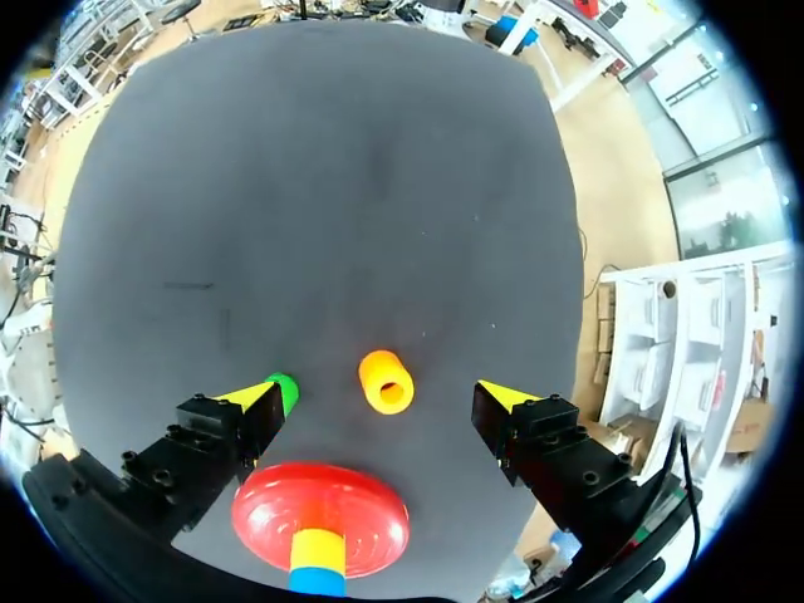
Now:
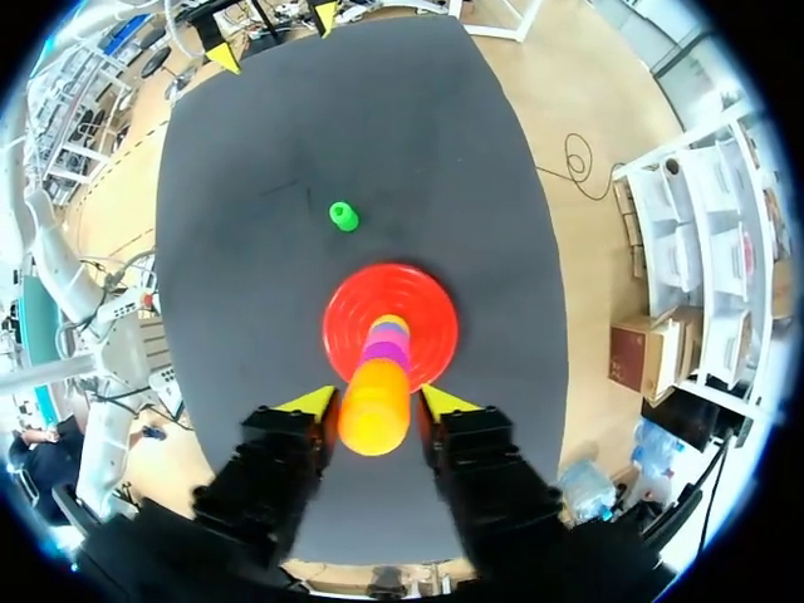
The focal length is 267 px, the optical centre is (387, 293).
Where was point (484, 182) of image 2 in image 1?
[515, 367]
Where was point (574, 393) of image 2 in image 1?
hidden
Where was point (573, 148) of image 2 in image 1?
hidden
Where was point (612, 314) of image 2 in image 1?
hidden
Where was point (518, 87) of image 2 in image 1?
hidden
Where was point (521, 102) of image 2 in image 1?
hidden
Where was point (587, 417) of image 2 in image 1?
hidden
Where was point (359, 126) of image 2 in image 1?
[343, 200]
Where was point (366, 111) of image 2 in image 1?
[364, 171]
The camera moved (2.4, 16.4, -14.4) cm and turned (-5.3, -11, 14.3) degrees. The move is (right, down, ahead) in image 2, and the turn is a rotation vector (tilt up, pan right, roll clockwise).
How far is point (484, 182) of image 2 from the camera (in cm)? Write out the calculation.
In image 1: (515, 367)
Lens distortion: too large to triangulate
Depth by eye: about 32.6 cm
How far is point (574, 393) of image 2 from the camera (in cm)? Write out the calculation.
In image 1: hidden, so can't triangulate
Depth by eye: about 105.7 cm
